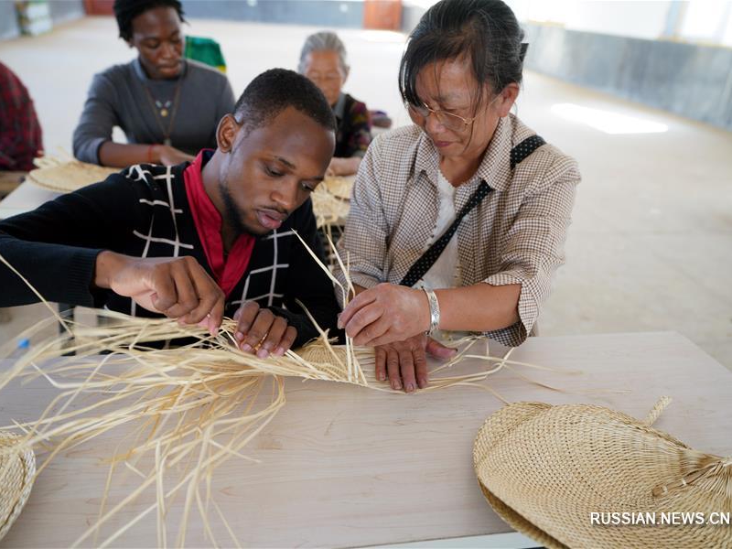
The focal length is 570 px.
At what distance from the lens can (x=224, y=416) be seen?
3.28 feet

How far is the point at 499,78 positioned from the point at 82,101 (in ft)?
20.6

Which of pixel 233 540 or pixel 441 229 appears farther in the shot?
pixel 441 229

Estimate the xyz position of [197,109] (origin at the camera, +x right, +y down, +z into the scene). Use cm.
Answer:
(-76, -74, 254)

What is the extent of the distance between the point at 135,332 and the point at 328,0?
54.8 ft

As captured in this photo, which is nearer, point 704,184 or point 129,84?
point 129,84

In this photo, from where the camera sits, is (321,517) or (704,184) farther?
(704,184)

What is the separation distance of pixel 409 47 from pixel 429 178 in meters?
0.33

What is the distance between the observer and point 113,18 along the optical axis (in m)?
14.7

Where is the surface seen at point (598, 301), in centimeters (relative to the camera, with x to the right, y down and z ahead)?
(126, 15, 315)

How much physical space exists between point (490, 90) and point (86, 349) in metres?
0.96

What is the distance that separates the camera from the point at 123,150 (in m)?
2.15

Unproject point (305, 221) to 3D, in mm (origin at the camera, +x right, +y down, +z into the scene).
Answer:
(-156, -134, 1460)

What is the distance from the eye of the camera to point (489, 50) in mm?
1132

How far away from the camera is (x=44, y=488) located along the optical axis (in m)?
0.82

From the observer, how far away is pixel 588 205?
455cm

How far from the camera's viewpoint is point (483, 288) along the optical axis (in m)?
1.13

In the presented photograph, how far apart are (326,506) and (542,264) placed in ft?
2.11

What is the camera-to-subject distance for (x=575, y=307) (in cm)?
308

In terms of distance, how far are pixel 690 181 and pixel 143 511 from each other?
548 cm

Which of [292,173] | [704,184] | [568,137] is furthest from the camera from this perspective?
[568,137]

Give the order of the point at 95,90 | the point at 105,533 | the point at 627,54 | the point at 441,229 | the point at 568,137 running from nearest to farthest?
the point at 105,533
the point at 441,229
the point at 95,90
the point at 568,137
the point at 627,54

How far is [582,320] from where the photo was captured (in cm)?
296
